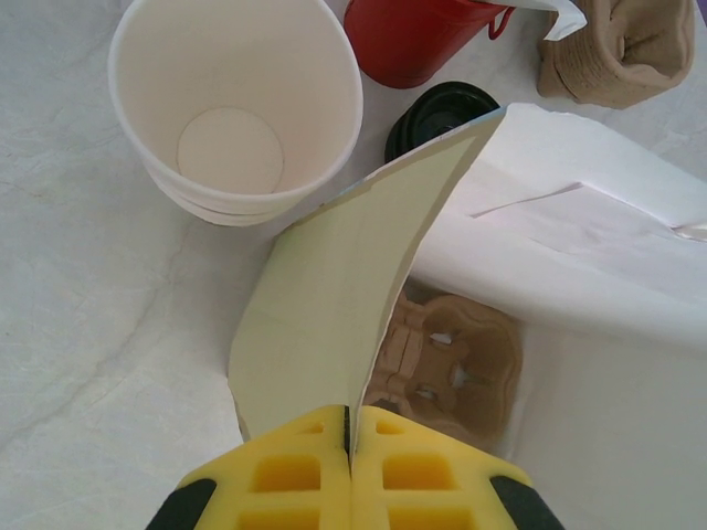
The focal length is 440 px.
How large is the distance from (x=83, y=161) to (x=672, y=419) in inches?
15.10

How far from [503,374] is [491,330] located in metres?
0.032

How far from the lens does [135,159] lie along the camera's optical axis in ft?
0.977

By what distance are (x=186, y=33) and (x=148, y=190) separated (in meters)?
0.157

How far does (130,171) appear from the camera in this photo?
0.972 feet

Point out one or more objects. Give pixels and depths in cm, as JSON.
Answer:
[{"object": "cardboard cup carrier", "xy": [453, 370], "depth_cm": 32.2}]

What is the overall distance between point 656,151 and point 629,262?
0.392 metres

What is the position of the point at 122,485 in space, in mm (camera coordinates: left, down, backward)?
(151, 147, -288)

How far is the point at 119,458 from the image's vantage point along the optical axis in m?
0.288

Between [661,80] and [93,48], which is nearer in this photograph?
[93,48]

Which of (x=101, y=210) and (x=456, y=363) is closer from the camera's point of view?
(x=101, y=210)

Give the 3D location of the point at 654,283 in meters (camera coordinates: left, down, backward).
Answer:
(-0.124, 0.007, -0.173)

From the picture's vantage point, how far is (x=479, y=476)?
0.062m

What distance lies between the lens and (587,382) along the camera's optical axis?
0.908ft

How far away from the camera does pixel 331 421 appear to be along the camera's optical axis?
0.081 m

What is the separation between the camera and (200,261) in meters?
0.309

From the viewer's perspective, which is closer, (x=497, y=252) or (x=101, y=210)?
(x=497, y=252)

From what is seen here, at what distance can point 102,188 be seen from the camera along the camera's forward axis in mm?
290
